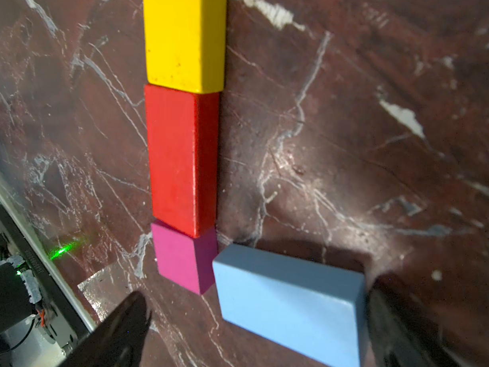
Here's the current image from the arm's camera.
With the gripper as reference, the light-blue block sits to the right.
The TCP must translate sideways to align with the magenta cube, by 0.03 m to the left.
